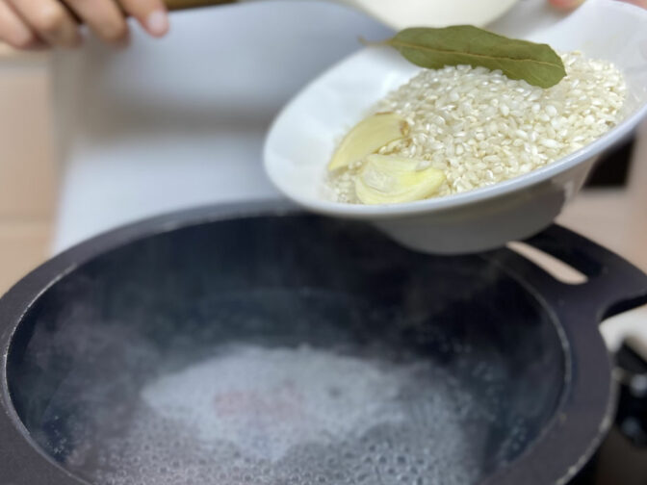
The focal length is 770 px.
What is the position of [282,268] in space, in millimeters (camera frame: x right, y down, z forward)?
(-28, 18, 529)

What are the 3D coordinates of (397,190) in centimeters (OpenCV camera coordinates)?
(4, -3, 39)

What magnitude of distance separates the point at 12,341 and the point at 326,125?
238 millimetres

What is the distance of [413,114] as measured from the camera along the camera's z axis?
1.37 ft

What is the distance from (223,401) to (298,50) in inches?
17.1

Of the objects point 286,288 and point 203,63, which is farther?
point 203,63

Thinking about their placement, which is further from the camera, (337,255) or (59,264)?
(337,255)

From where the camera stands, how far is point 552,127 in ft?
1.26

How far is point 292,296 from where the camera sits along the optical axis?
0.54m

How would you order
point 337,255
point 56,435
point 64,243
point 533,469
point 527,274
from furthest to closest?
point 64,243 > point 337,255 > point 527,274 > point 56,435 > point 533,469

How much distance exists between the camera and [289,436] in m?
0.46

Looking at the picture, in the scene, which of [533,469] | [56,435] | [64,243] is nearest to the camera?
[533,469]

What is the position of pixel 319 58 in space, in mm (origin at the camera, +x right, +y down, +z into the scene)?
(-5, -193, 802)

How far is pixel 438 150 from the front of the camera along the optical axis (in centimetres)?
40

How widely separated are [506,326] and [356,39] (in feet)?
1.33

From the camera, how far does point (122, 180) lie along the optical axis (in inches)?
31.3

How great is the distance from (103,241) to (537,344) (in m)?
0.25

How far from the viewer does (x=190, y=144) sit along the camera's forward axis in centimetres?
80

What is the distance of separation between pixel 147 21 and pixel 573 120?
27 cm

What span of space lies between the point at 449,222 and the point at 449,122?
0.17ft

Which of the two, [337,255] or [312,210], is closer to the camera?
[312,210]

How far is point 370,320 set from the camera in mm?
541

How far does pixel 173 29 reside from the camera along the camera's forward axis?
777 millimetres
